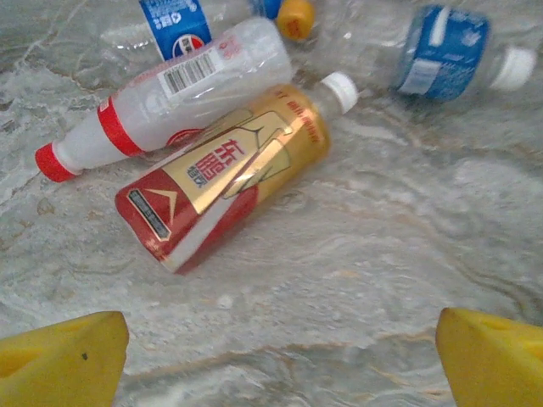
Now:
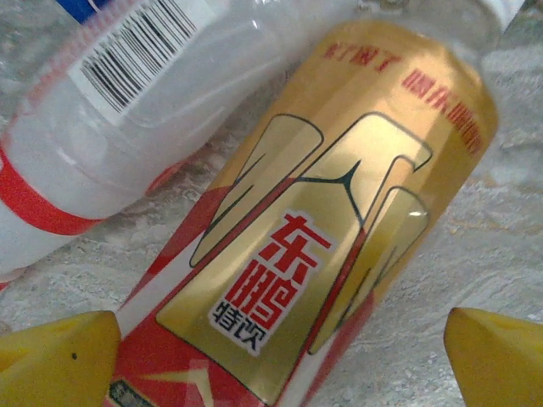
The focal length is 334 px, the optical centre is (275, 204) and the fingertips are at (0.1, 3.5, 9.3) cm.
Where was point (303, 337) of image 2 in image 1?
[222, 188]
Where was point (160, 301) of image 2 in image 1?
[166, 163]
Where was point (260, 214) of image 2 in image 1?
[219, 137]
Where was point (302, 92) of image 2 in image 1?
[251, 102]
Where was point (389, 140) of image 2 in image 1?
[276, 122]
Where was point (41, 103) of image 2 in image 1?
[139, 84]
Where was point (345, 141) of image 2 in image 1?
[260, 118]
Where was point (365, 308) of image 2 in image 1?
[253, 191]
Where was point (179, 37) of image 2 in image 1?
[208, 72]
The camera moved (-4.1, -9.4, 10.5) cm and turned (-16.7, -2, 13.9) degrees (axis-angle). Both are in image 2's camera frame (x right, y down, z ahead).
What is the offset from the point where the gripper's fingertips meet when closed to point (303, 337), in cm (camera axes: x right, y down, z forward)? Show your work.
In image 1: (222, 188)
Lens distortion: small
Without the rotation = (222, 188) rotated by (16.7, 2, -13.9) degrees = (217, 100)
Shift in y = 100 - 337 = -237 px
Pixels from centre = 100 - 204 = -104 px
Depth = (focal length * move down - pixels from centre * move ahead) / shift = (334 * (-9.4) - (-104) * 10.5) / (-237) = (-3139.6 - (-1092)) / (-237) = -2047.6 / (-237) = 8.6 cm
Right of the camera = (x - centre x) * depth / focal length = (303 - 275) * 8.6 / 334 = 0.7 cm
Down from the camera = (y - centre y) * depth / focal length = (337 - 204) * 8.6 / 334 = 3.4 cm
Offset = (right, down, depth) - fingertips = (0.7, 3.4, 8.6) - (0.1, 3.5, 9.3) = (0.6, -0.1, -0.7) cm
Between the fingers? yes
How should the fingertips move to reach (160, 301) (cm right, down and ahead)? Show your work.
In image 1: (166, 163)
Lens distortion: small
Without the rotation = (166, 163) rotated by (16.7, 2, -13.9) degrees = (152, 88)
Shift in y = 88 - 301 = -213 px
Pixels from centre = 88 - 204 = -116 px
Depth = (focal length * move down - pixels from centre * move ahead) / shift = (334 * (-9.4) - (-116) * 10.5) / (-213) = (-3139.6 - (-1218)) / (-213) = -1921.6 / (-213) = 9.0 cm
Right of the camera = (x - centre x) * depth / focal length = (160 - 275) * 9.0 / 334 = -3.1 cm
Down from the camera = (y - centre y) * depth / focal length = (301 - 204) * 9.0 / 334 = 2.6 cm
Offset = (right, down, depth) - fingertips = (-3.1, 2.6, 9.0) - (0.1, 3.5, 9.3) = (-3.2, -0.9, -0.3) cm
Between the fingers? maybe
